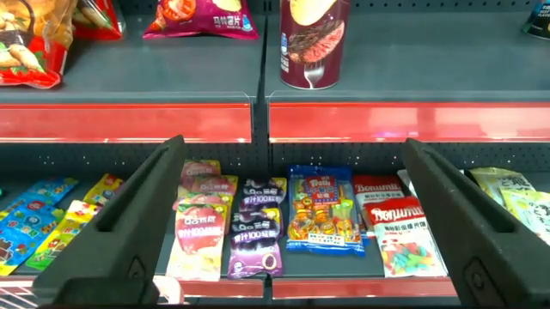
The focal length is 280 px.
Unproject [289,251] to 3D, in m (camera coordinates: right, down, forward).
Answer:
(0.029, 0.194, 0.586)

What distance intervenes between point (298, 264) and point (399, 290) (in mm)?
214

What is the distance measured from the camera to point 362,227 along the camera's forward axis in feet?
2.038

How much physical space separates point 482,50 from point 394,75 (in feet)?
0.508

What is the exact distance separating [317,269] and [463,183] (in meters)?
0.518

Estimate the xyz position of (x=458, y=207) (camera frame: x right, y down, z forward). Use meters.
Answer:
(0.056, 0.014, 0.085)

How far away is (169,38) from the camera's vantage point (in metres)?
0.405

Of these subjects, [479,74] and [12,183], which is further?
[12,183]

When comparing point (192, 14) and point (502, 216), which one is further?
point (192, 14)

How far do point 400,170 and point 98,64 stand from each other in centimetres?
68.6

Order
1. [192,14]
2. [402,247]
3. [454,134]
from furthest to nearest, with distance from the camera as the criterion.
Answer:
1. [402,247]
2. [192,14]
3. [454,134]

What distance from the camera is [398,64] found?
322 mm

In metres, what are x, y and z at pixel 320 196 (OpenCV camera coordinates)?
(0.105, 0.087, 0.653)

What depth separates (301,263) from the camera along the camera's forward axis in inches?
22.49

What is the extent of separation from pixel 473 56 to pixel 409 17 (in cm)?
17.0

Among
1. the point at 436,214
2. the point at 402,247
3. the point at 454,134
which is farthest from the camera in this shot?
the point at 402,247

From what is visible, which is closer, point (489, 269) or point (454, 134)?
point (489, 269)

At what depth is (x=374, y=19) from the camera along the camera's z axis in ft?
1.503

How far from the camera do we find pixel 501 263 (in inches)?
2.73

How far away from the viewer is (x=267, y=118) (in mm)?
275

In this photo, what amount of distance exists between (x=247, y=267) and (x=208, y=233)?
0.363ft

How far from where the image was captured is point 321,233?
0.588 metres

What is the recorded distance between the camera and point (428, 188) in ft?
0.328
